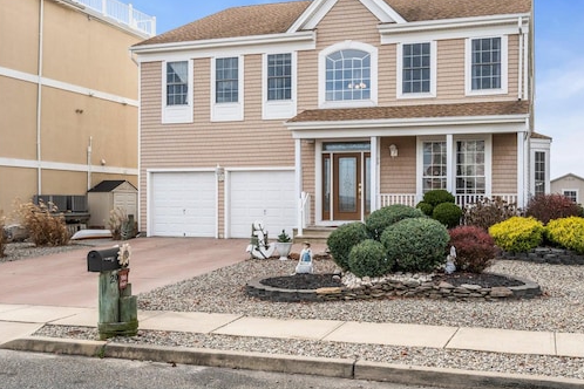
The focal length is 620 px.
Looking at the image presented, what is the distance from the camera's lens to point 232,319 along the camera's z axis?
8265mm

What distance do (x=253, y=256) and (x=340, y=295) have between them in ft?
17.5

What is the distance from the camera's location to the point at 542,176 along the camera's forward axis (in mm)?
19781

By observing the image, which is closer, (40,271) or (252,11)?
(40,271)

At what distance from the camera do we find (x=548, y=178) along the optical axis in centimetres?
1966

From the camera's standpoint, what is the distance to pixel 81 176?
23.9 m

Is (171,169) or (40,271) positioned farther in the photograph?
(171,169)

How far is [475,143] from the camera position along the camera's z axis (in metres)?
17.4

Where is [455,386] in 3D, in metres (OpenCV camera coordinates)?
(1.49, 1.75, 5.55)

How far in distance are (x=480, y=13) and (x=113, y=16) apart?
15418 mm

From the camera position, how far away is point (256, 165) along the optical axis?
65.5 ft

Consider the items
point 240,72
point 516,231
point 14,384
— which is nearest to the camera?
point 14,384

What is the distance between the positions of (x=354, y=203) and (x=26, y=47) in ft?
41.0

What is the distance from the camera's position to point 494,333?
7.10 metres

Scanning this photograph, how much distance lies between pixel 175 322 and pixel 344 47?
12.9 meters

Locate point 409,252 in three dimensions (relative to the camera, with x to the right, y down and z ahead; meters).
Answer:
(1.86, 0.92, 9.66)

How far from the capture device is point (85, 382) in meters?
5.95

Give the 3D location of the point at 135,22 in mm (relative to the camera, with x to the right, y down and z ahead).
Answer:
(-6778, -7459, 27234)

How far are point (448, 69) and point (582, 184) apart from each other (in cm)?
825

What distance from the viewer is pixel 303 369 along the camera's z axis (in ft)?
20.1

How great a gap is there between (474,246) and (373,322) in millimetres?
2958

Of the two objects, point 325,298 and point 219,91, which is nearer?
point 325,298

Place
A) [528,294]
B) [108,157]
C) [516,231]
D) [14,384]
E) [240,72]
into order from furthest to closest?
1. [108,157]
2. [240,72]
3. [516,231]
4. [528,294]
5. [14,384]
